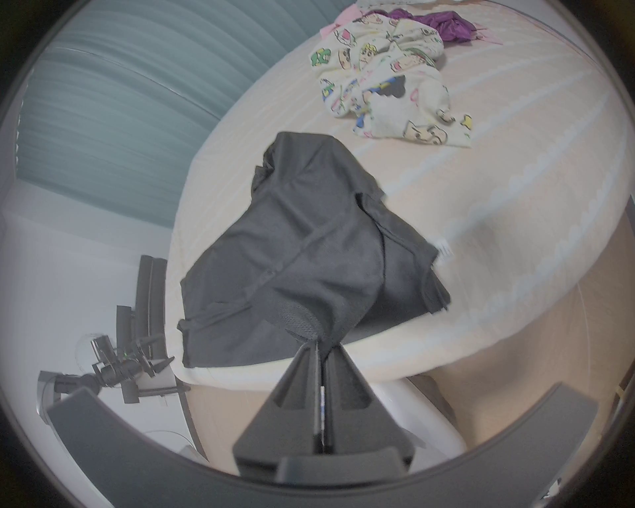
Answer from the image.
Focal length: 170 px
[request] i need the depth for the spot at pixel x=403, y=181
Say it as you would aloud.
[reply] Seventeen centimetres.
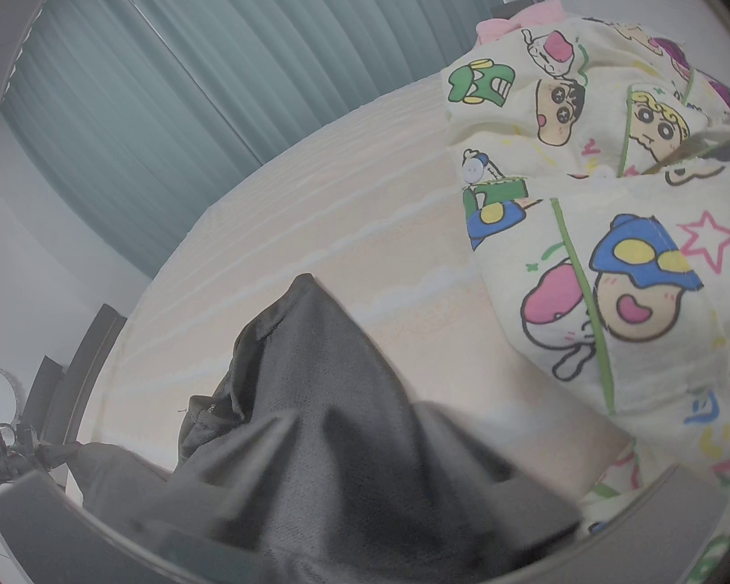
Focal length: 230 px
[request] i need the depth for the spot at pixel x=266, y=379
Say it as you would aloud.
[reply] Twelve centimetres.
